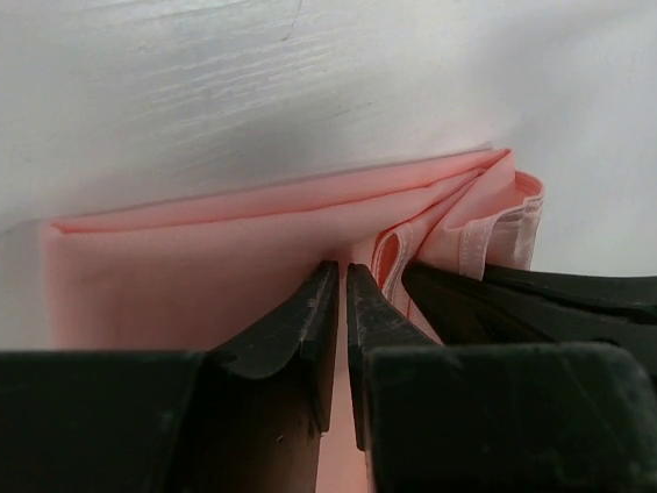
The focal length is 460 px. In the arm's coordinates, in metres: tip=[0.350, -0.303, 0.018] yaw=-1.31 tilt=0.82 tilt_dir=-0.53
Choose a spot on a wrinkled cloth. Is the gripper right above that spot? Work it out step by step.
Wrinkled cloth: pixel (177, 274)
Going straight down, the gripper lands at: (336, 266)
Offset right in the image: about -0.050 m
Offset up in the image: about 0.012 m
Image right, in the arm's axes = (cos(yaw), sin(yaw)) = (cos(-1.31), sin(-1.31)) = (0.258, -0.966)
Image up, in the arm's axes = (-sin(yaw), cos(yaw)) = (0.966, 0.258)
Move = offset right * image right + offset up * image up = -0.050 * (0.258, -0.966) + 0.012 * (0.966, 0.258) = (-0.001, 0.051) m
New position = tip + move = (0.350, -0.303) + (-0.001, 0.051) = (0.349, -0.252) m
Distance to move = sqrt((-0.001)^2 + 0.051^2) = 0.051 m
Lined up (within 0.02 m)? 0.051 >= 0.02, so no
